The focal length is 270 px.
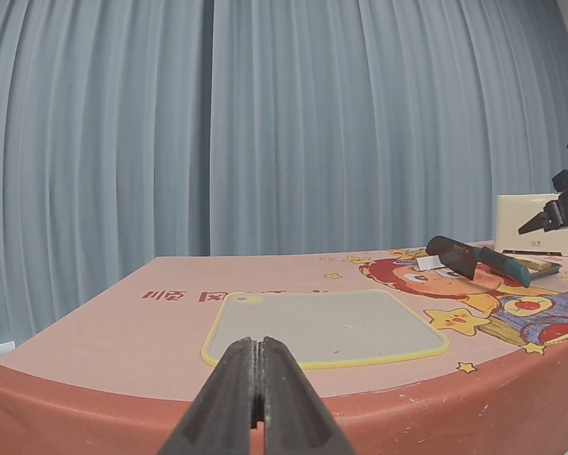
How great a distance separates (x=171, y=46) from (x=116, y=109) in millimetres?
423

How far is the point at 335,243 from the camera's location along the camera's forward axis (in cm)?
130.5

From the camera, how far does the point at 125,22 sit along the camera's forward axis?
1028 millimetres

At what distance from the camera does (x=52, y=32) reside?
98.4cm

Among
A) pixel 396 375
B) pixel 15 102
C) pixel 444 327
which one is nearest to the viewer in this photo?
pixel 396 375

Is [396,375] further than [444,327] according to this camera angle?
No

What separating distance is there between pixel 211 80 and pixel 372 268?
1.082 metres

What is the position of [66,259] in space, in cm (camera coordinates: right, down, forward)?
(-112.2, 19.4, 114.3)

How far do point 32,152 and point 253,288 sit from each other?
58.89 inches

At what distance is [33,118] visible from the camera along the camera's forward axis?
102.2 cm

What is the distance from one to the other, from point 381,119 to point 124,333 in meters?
1.376

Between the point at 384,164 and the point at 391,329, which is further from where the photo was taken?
the point at 384,164

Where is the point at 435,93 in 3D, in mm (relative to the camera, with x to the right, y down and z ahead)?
(847, -704, 1292)

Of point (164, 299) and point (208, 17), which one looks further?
point (208, 17)

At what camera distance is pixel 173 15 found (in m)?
1.079

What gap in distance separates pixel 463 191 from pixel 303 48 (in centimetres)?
114.7

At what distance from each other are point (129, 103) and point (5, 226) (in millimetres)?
1026

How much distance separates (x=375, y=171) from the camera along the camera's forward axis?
4.240 ft

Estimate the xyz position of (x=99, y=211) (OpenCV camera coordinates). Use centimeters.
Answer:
(-92.0, -6.8, 116.5)

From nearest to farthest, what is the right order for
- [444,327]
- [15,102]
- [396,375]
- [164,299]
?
[396,375], [444,327], [164,299], [15,102]

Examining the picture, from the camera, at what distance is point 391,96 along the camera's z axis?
127.9 centimetres

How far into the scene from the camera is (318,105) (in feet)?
4.079

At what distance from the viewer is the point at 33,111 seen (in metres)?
1.017
